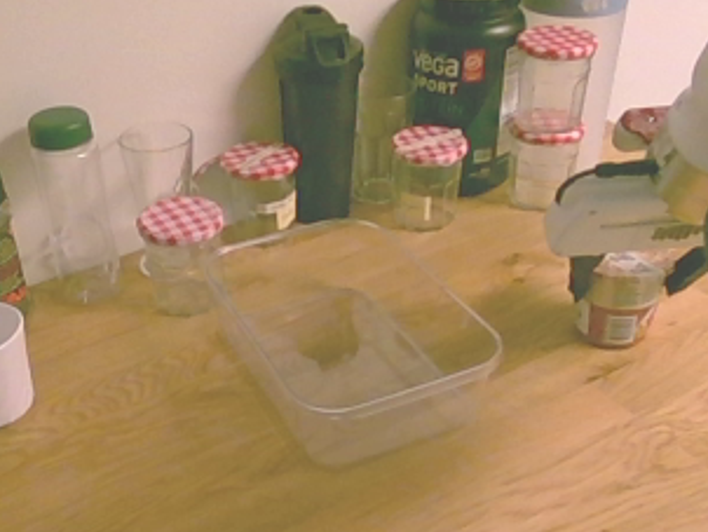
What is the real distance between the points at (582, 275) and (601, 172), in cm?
13.7
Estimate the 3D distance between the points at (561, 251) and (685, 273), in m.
0.149
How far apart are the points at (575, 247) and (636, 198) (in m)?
0.065
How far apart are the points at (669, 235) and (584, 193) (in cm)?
9.3
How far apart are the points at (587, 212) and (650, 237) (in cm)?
7.5
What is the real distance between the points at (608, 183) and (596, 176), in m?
0.017
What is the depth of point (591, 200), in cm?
66.7
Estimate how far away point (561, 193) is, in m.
0.677
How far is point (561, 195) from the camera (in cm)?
67.8
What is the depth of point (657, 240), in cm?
71.7
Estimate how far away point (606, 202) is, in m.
0.666
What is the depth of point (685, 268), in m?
0.793
